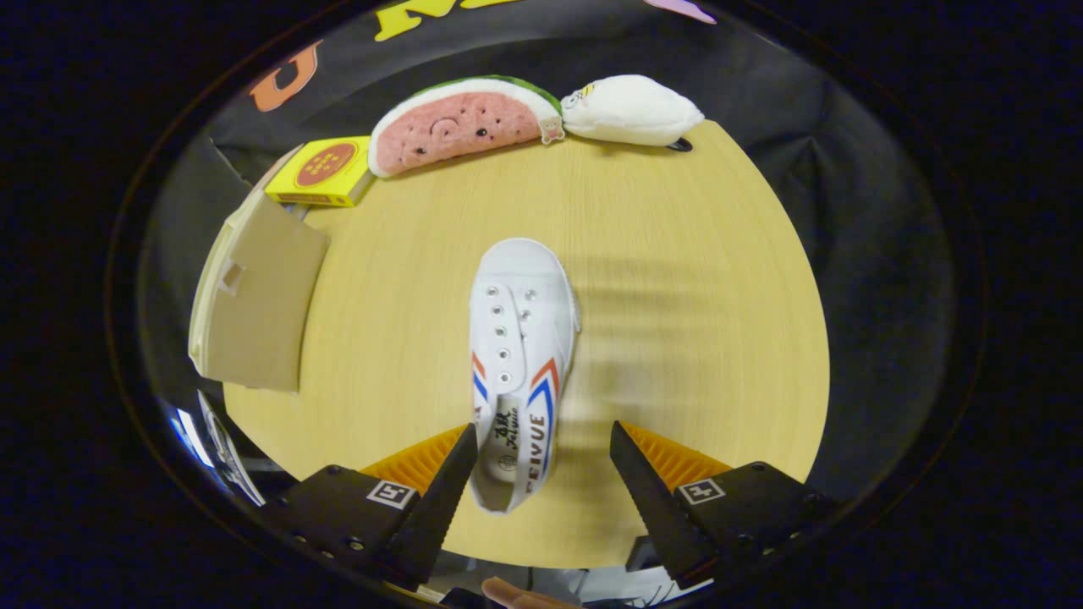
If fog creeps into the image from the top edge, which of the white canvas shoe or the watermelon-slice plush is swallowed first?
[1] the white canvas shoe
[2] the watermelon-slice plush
[2] the watermelon-slice plush
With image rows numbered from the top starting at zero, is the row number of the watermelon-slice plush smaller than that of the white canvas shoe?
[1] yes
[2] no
[1] yes
